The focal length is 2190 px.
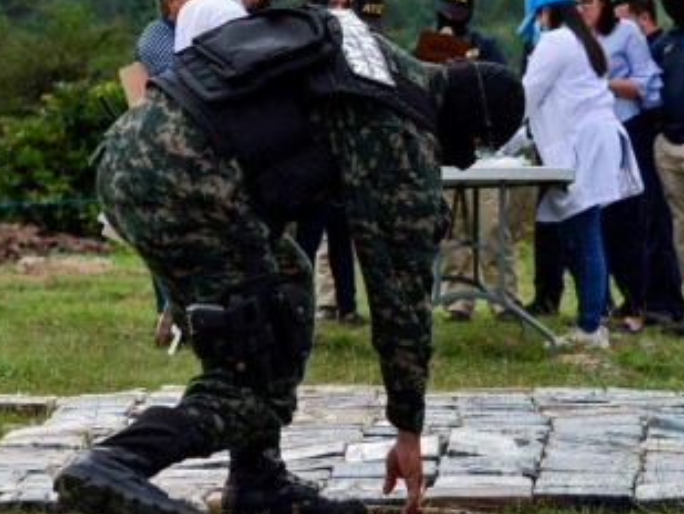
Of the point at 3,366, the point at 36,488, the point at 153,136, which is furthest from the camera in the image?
the point at 3,366

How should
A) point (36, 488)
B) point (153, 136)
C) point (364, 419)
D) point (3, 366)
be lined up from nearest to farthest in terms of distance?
point (153, 136)
point (36, 488)
point (364, 419)
point (3, 366)

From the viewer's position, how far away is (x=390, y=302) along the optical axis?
6.14m

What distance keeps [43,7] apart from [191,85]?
21.7 metres

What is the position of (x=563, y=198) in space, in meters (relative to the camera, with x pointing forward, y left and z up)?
(11.08, -1.12, 0.30)

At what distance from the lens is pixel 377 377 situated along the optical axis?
10152 mm

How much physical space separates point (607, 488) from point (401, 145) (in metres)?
1.61

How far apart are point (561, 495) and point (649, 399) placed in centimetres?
228

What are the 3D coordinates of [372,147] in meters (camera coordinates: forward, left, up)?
(6.01, -0.08, 0.30)

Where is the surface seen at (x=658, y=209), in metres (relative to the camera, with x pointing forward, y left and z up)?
(12.48, -1.81, 0.27)

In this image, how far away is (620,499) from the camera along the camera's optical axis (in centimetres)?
693

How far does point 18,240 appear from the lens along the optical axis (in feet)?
61.7

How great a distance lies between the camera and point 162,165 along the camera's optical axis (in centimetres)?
603

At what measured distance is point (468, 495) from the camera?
698 centimetres

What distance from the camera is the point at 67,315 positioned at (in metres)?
13.4

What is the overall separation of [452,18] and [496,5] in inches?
1476

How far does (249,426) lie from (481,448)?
177cm

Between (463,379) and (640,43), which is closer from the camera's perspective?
(463,379)

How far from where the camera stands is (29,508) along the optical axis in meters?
7.08

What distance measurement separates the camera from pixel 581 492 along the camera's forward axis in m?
6.98

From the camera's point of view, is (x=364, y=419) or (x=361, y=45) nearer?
(x=361, y=45)

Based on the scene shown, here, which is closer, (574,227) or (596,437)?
(596,437)

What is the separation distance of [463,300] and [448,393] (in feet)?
8.03
